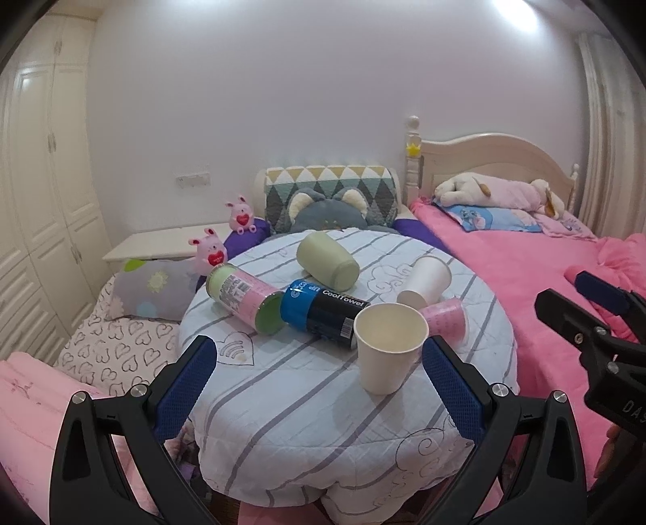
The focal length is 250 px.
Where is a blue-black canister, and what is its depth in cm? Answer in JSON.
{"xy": [310, 307], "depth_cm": 30.7}
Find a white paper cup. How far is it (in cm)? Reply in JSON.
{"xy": [391, 332], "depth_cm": 25.8}
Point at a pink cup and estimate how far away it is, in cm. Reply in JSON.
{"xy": [447, 320], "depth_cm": 26.7}
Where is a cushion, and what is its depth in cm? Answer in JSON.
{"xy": [149, 288], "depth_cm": 95.7}
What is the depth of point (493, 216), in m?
1.032
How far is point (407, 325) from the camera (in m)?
0.244
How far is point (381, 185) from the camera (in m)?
1.173
